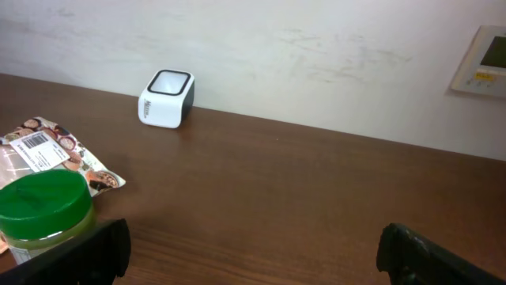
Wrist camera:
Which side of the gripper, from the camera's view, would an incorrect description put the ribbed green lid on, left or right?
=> right
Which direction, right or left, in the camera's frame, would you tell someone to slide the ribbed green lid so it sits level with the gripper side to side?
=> right
